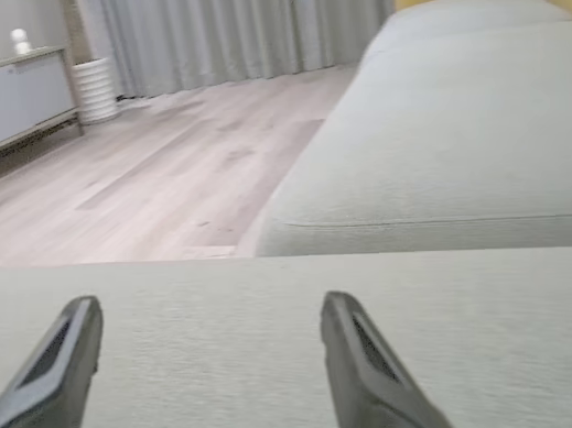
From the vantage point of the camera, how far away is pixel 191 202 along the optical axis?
5.547ft

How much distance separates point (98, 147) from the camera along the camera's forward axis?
2.67m

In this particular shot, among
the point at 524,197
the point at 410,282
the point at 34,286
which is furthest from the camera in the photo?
the point at 524,197

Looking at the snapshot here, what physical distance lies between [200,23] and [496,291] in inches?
144.84

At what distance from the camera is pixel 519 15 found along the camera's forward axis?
1.66m

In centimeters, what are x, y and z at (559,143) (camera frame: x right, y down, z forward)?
(27.4, -6.9, 60.6)

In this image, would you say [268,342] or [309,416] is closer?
[309,416]

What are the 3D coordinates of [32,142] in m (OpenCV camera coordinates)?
(-1.495, -0.431, 3.090)

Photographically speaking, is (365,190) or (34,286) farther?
(365,190)

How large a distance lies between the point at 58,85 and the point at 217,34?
124.8 centimetres

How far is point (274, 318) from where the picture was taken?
1.103 ft

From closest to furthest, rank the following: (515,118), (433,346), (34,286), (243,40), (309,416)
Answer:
(309,416)
(433,346)
(34,286)
(515,118)
(243,40)

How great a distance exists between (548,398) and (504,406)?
0.02m

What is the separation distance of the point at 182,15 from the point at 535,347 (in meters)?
3.80

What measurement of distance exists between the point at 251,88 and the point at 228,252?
2.30 metres

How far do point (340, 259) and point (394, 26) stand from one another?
1.82m

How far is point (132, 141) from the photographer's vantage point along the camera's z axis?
267.2 centimetres

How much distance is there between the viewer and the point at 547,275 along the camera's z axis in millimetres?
357

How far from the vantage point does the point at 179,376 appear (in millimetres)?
288

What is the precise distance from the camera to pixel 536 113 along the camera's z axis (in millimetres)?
692

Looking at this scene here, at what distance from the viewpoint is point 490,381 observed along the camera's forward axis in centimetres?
26.0

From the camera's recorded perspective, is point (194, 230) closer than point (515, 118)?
No

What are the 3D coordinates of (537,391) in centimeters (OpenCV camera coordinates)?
(11.0, 7.9, 25.0)
